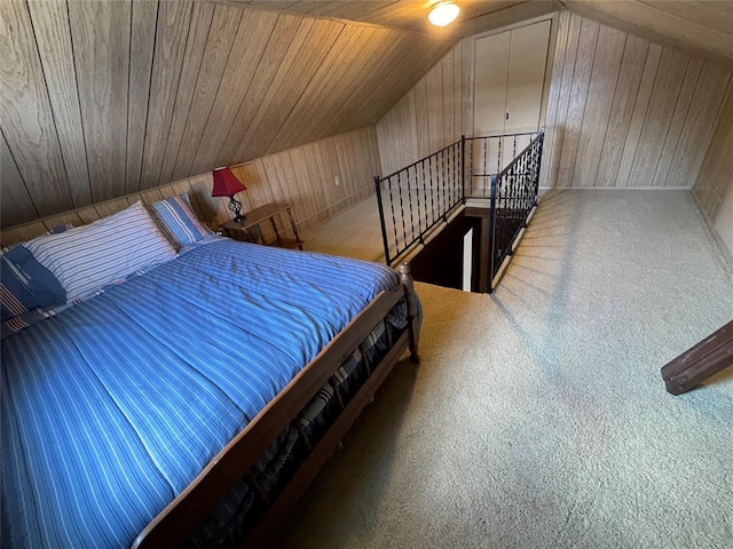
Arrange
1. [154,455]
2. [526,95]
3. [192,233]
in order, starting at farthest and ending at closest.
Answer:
[526,95], [192,233], [154,455]

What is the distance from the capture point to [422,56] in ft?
11.6

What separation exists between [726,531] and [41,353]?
8.57 ft

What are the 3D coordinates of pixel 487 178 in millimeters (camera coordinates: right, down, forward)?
(1664, -1317, 4297)

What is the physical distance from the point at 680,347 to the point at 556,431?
924 mm

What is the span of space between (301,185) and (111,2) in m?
2.53

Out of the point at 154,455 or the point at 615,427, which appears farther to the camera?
the point at 615,427

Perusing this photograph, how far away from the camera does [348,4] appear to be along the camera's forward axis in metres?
1.87

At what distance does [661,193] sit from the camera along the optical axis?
11.1 feet

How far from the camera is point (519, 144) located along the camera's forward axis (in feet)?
13.0

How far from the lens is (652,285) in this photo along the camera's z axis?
210cm

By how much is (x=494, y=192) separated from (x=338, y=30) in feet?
5.26

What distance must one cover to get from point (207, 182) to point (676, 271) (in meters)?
3.84

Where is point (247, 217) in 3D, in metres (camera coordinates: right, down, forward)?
(-1.12, -0.53, 2.94)

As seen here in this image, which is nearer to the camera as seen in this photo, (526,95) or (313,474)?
(313,474)

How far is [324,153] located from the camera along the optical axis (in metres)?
4.01

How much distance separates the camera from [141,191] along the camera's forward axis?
2508 mm

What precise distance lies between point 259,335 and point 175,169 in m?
2.13

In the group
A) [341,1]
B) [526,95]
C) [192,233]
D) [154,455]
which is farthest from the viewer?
[526,95]

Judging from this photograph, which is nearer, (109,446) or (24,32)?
(109,446)

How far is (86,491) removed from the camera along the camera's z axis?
77 centimetres

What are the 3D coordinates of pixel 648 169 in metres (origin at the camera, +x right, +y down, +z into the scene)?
(3.17, -1.18, 3.50)

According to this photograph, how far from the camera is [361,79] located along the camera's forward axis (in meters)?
3.16
